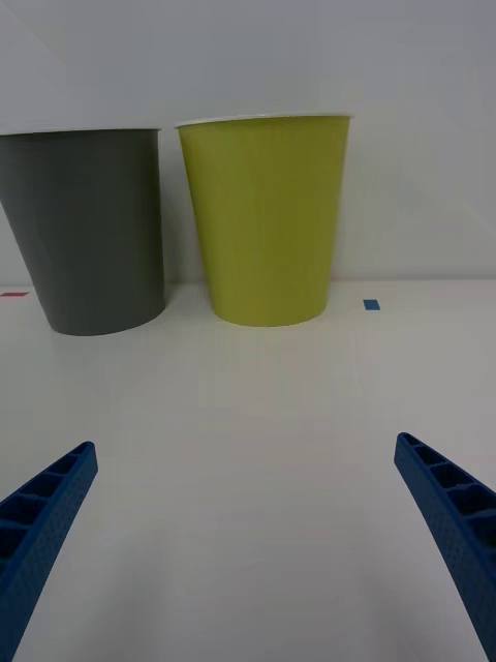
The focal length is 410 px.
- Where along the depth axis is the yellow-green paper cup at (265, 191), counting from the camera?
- Maybe 42 centimetres.
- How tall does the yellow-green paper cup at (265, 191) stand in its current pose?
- I'd say 22 centimetres.
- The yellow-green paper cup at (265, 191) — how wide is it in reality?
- Approximately 17 centimetres.
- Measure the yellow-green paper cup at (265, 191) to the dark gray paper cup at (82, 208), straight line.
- Looks like 19 centimetres.
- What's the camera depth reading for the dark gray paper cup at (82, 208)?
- Its depth is about 42 centimetres.
